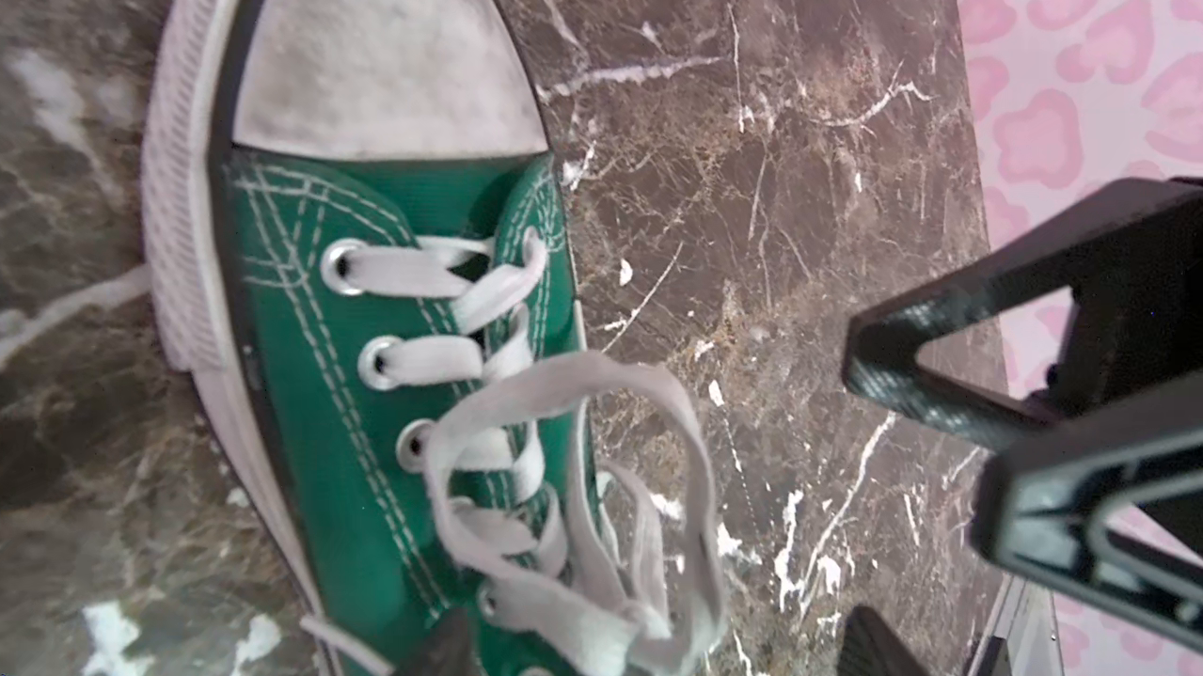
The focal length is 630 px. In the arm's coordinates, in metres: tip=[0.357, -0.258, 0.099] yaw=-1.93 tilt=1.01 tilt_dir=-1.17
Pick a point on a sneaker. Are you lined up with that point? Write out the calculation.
Sneaker: pixel (355, 209)
Where the gripper would land if it went straight down: (491, 594)
Gap right in the picture ≈ -0.026 m
Gap up in the picture ≈ 0.066 m
Picture right, in the arm's axes = (cos(yaw), sin(yaw)) = (cos(-1.93), sin(-1.93)) = (-0.352, -0.936)
Picture up, in the arm's axes = (-sin(yaw), cos(yaw)) = (0.936, -0.352)
Move = gap right · picture right + gap up · picture up = -0.026 · (-0.352, -0.936) + 0.066 · (0.936, -0.352) = (0.071, 0.001) m
New position = tip + move = (0.357, -0.258) + (0.071, 0.001) = (0.428, -0.257) m
Distance to move = √(0.071² + 0.001²) = 0.071 m
Lined up (within 0.02 m)? 0.071 ≥ 0.02, so no
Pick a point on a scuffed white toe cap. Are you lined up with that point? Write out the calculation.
Scuffed white toe cap: pixel (387, 72)
Where the gripper would land if it went straight down: (491, 594)
Gap right in the picture ≈ -0.021 m
Gap up in the picture ≈ 0.091 m
Picture right, in the arm's axes = (cos(yaw), sin(yaw)) = (cos(-1.93), sin(-1.93)) = (-0.352, -0.936)
Picture up, in the arm's axes = (-sin(yaw), cos(yaw)) = (0.936, -0.352)
Move = gap right · picture right + gap up · picture up = -0.021 · (-0.352, -0.936) + 0.091 · (0.936, -0.352) = (0.093, -0.012) m
New position = tip + move = (0.357, -0.258) + (0.093, -0.012) = (0.450, -0.270) m
Distance to move = √(0.093² + (-0.012)²) = 0.094 m
Lined up (within 0.02 m)? 0.094 ≥ 0.02, so no
